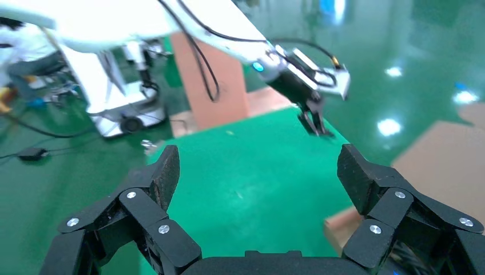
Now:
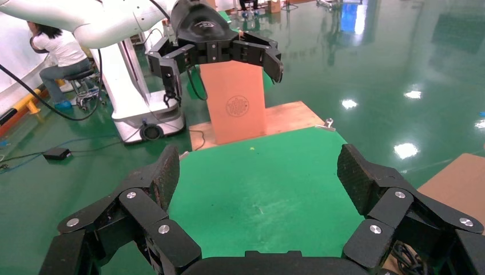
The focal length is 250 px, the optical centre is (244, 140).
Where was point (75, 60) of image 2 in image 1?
[43, 53]
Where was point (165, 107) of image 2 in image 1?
[143, 98]
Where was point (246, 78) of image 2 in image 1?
[225, 63]
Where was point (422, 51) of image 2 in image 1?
[401, 28]
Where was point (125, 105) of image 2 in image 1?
[100, 98]
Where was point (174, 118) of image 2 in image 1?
[154, 109]
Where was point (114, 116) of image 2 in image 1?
[89, 111]
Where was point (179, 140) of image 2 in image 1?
[161, 130]
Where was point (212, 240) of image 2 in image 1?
[189, 229]
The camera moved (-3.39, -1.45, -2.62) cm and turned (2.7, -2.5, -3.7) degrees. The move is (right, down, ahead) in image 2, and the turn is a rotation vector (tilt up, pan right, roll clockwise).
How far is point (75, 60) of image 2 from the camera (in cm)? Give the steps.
Match in image 1: (43, 53)
Lens distortion: small
With the camera's turn undone = (43, 53) rotated by (-2.7, 2.5, 3.7) degrees = (69, 57)
Disparity in x = 69 - 75 = -6 px, too small to triangulate
Depth: about 222.2 cm
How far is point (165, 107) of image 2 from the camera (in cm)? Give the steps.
Match in image 1: (143, 98)
Lens distortion: small
With the camera's turn undone = (143, 98) rotated by (-2.7, 2.5, 3.7) degrees = (159, 105)
Disparity in x = 159 - 165 = -6 px, too small to triangulate
Depth: about 167.7 cm
